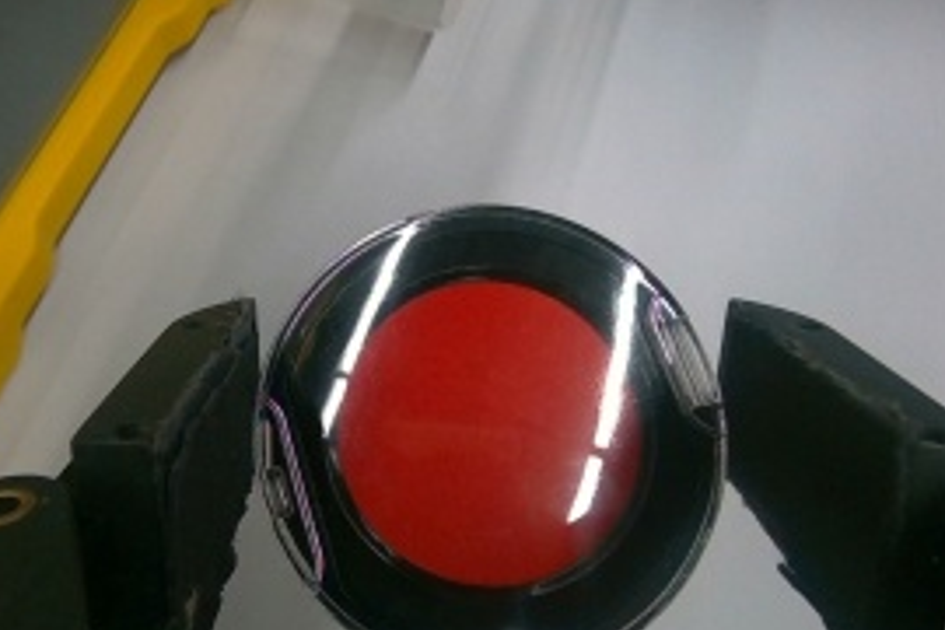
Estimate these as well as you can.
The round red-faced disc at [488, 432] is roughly 3.2cm across.
